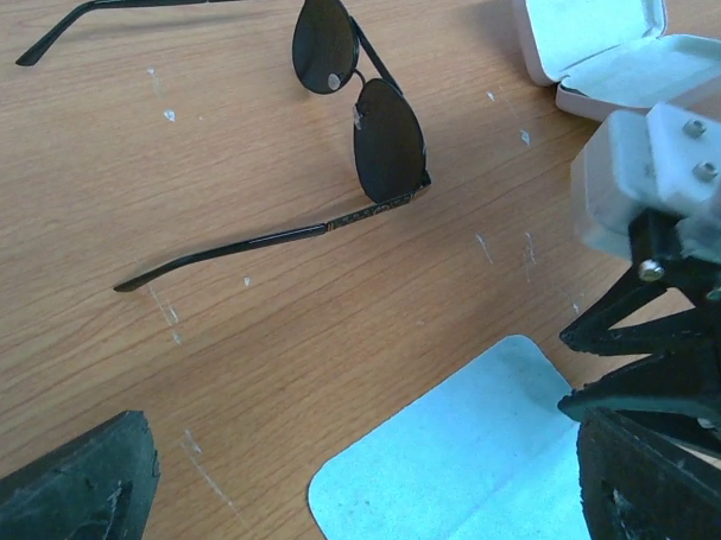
Would you say point <442, 114> or point <358, 471> is farther from the camera?
point <442, 114>
Which is farther out, point <409, 531> or point <448, 262>?
point <448, 262>
Range to point <143, 396> (centimeters)? A rough figure will do. Just the number.
19
How far back from the lens is point <512, 141> (centimeters)? A rough figure will do. Just the number.
30
What depth would a depth sensor at the camera report for point <343, 105> (centimeters)? A rough figure will do. Just the number.
28
Please determine how far apart point <409, 531> and point <143, 396> are. (in centimeters) A rough figure will do. Just the number.
12
Calculate the distance from point <448, 262> to point <512, 141>. (in centimeters) A rough figure will do. Just the number.
11
Find the distance between point <358, 471> and point <442, 114>. (in centimeters) A rough figure will do. Just the number.
22
